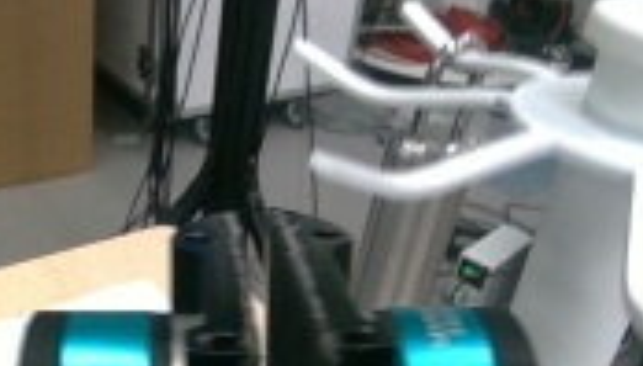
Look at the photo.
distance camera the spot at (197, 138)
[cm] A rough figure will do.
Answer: I'd estimate 254 centimeters.
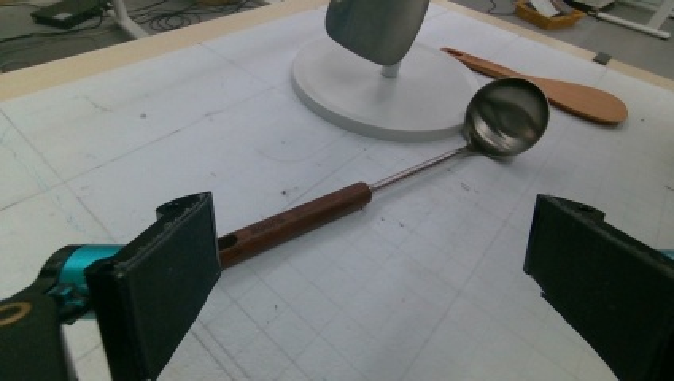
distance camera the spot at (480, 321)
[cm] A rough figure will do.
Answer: I'd estimate 20 centimeters.
